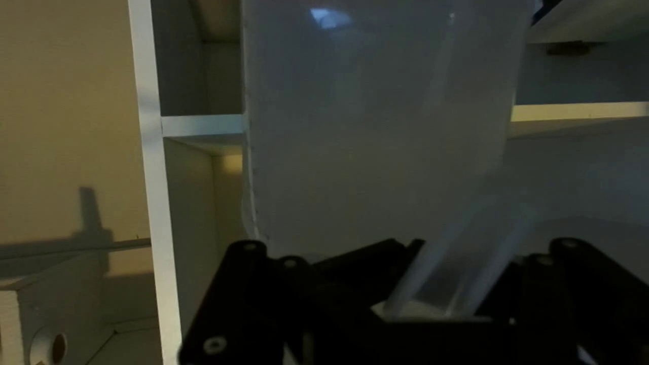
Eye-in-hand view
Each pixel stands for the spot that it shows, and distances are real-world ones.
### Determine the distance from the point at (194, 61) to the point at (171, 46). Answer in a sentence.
That's roughly 17.1 centimetres.

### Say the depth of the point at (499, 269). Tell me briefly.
11.5 centimetres.

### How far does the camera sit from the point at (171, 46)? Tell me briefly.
30.6 centimetres from the camera.

